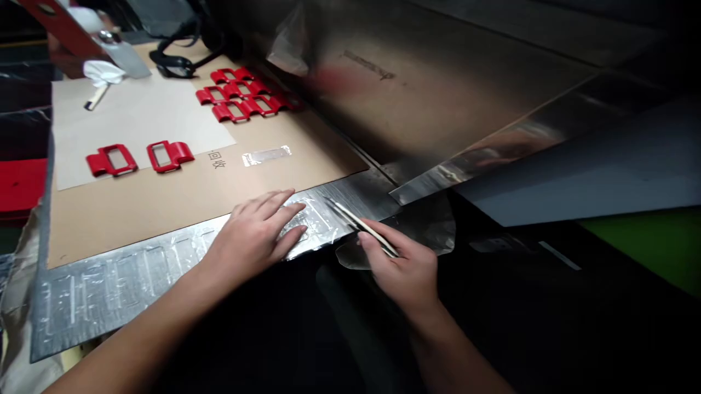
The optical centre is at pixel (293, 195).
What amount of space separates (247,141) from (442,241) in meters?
0.60

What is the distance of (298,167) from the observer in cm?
34.1

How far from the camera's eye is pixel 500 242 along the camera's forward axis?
449 millimetres

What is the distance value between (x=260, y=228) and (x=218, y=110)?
394 mm

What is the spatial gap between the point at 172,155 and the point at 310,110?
0.33 metres

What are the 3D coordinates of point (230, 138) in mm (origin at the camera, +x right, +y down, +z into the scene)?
(-138, -165, 376)

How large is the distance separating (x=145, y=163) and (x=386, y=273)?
0.46 meters

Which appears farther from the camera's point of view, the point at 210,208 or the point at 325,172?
the point at 325,172

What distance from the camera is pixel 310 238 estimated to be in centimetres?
27.1

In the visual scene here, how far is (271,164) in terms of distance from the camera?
13.48 inches

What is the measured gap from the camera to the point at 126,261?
250mm

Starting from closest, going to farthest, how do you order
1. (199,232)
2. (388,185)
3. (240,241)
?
(240,241), (199,232), (388,185)

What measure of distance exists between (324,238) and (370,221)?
0.08m

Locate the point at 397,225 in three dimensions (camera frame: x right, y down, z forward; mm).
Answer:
(373, 145, 621)

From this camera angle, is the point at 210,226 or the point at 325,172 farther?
the point at 325,172

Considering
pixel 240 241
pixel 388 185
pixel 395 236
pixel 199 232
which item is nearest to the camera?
pixel 240 241

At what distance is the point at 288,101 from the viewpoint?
42.4 centimetres

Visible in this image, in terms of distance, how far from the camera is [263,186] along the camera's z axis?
319 millimetres

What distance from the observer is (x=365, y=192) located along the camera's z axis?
1.051ft

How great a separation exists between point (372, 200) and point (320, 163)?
5.37 inches

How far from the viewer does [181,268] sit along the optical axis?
24.4 cm

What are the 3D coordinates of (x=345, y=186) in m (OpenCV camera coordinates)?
(0.097, -0.021, 0.325)
